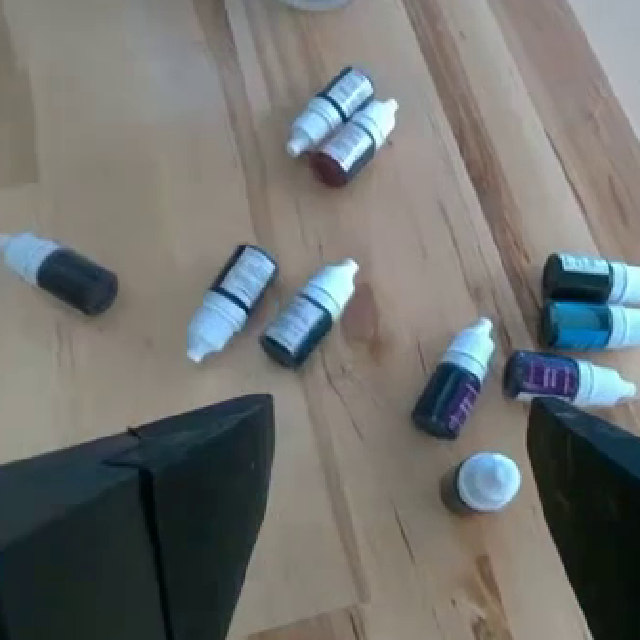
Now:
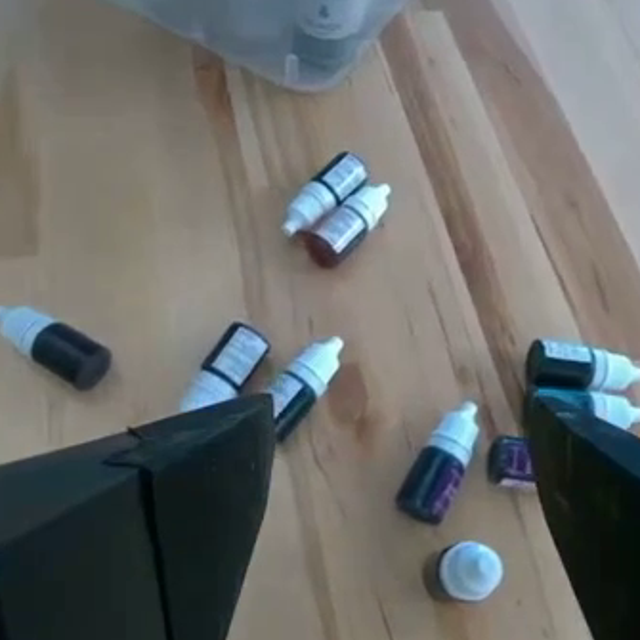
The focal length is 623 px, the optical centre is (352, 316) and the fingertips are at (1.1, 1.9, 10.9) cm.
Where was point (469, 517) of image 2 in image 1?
[485, 428]
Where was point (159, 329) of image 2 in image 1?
[166, 252]
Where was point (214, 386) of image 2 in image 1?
[224, 308]
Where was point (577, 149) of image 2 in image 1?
[593, 58]
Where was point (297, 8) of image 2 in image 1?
out of view
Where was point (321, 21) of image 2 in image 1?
out of view
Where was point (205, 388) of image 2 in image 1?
[214, 310]
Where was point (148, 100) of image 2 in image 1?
[140, 20]
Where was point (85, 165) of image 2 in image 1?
[81, 90]
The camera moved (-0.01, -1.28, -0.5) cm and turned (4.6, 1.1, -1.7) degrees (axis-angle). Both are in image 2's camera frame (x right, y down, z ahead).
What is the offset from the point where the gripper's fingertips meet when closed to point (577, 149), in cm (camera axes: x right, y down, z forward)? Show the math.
Same point in image 1: (593, 58)
Lens distortion: small, but the shift is too small to rely on once the turn is undone
Depth by eye: about 32.8 cm
Right of the camera: about 12.0 cm
Down from the camera: about -8.9 cm
Offset = (right, down, depth) - fingertips = (12.0, -8.9, 32.8) - (1.1, 1.9, 10.9) = (10.9, -10.8, 21.9) cm
Between the fingers? no
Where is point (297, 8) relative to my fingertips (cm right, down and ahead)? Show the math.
Same point in image 1: out of view, so can't triangulate
Depth by eye: about 29.2 cm
Right of the camera: about -2.6 cm
Down from the camera: about -14.6 cm
Offset = (right, down, depth) - fingertips = (-2.6, -14.6, 29.2) - (1.1, 1.9, 10.9) = (-3.7, -16.5, 18.3) cm
Between the fingers? no
